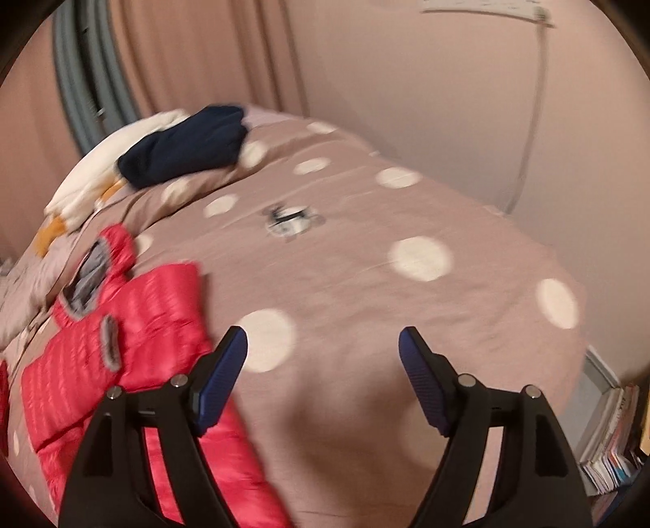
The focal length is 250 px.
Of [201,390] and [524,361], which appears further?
[524,361]

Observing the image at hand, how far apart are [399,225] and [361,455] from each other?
274mm

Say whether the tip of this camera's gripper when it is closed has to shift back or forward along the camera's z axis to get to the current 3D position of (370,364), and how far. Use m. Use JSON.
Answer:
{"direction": "forward", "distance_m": 0.076}

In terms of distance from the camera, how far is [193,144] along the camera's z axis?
1.426 feet

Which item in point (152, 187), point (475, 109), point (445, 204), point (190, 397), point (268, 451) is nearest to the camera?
point (190, 397)

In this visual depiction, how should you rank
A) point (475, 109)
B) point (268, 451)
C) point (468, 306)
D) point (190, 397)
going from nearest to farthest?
point (190, 397) → point (268, 451) → point (468, 306) → point (475, 109)

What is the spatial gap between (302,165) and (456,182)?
578mm

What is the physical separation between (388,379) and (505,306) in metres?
0.156

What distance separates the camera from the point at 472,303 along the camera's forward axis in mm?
230

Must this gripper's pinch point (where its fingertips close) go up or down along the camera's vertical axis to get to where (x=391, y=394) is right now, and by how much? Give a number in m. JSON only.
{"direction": "down", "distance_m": 0.073}

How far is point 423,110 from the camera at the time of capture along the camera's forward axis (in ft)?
2.296

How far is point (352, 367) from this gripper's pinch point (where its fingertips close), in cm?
9.7

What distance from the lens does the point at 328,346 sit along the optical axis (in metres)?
0.223

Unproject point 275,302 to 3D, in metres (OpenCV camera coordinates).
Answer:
(-0.055, 0.042, 0.267)

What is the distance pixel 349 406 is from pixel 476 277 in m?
0.199

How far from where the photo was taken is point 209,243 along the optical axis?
0.364 metres

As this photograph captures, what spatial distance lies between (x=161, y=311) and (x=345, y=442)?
8.80 inches

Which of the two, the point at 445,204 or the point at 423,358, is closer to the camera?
the point at 423,358

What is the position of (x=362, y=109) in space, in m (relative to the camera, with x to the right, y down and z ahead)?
(0.161, -0.679, 0.937)

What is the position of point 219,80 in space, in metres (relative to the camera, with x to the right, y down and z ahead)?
(-0.541, -0.936, 0.922)

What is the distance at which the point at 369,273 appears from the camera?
0.276m

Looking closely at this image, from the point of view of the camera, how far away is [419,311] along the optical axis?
0.766 ft

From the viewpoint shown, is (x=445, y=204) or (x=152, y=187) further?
(x=152, y=187)

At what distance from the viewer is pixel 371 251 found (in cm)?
29.6

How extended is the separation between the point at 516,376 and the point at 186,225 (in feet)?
1.795

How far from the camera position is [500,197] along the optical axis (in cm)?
63.1

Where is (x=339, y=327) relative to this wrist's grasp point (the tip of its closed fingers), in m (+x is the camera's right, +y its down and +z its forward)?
(0.012, 0.025, 0.106)
